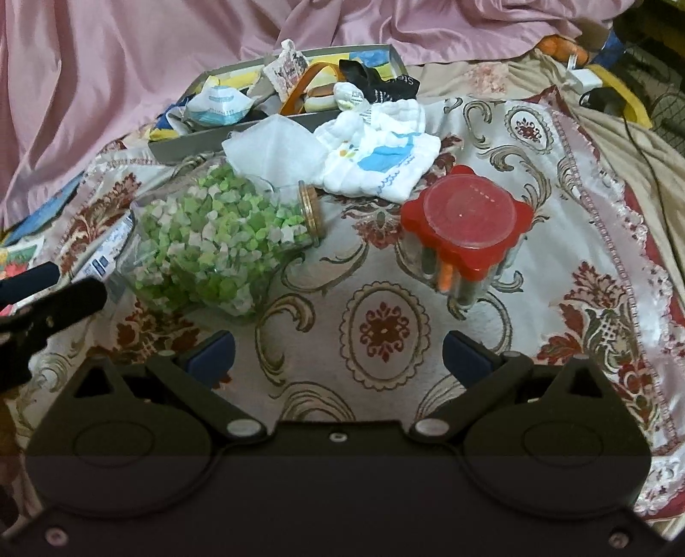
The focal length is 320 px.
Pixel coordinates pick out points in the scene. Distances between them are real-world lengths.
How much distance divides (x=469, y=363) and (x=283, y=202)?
0.210m

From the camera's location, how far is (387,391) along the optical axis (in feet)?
0.624

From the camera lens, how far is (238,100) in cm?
34.6

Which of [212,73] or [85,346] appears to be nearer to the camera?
[85,346]

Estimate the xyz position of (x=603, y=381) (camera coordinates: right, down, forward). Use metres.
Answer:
(0.067, 0.032, 0.060)

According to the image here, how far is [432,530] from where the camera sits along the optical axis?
1.29 inches

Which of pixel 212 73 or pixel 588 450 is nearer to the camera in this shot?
pixel 588 450

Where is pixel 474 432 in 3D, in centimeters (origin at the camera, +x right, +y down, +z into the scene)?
(2.4, 3.2, 5.2)

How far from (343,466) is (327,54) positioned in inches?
24.91

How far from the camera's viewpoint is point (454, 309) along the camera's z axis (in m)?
0.213

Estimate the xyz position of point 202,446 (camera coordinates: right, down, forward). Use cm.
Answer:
(-2.6, 3.3, 4.7)

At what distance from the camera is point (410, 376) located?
0.634 ft

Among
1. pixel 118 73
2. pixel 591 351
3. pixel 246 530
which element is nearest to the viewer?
pixel 246 530

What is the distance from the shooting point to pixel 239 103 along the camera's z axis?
346mm

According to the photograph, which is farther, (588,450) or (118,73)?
(118,73)

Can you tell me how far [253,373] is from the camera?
8.33 inches

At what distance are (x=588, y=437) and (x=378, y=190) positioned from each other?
9.78 inches

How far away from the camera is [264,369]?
8.33 inches

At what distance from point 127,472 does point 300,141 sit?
27.4 cm

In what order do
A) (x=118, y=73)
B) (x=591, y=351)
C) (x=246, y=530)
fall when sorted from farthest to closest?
(x=118, y=73) > (x=591, y=351) > (x=246, y=530)

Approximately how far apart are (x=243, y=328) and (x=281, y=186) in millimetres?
124

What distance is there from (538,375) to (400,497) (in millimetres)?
56

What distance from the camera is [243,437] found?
52 millimetres
